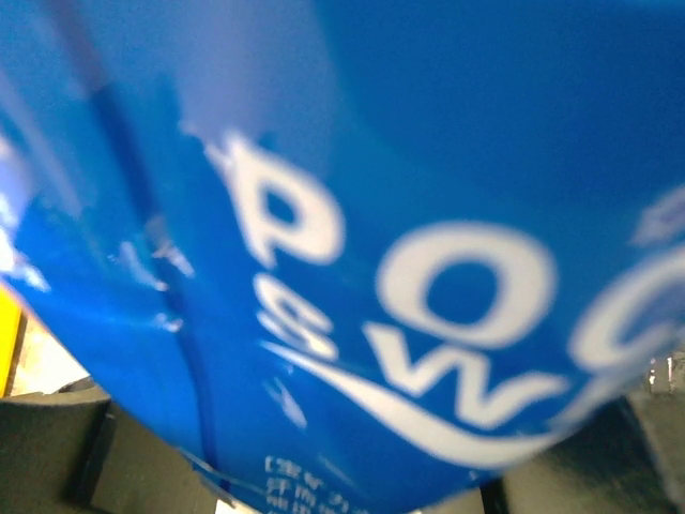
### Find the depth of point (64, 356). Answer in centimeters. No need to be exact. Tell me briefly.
31 centimeters.

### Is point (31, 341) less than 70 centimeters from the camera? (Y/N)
Y

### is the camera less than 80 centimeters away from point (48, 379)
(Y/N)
Y

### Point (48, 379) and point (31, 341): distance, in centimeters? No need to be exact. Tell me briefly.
Around 3 centimeters, point to point.

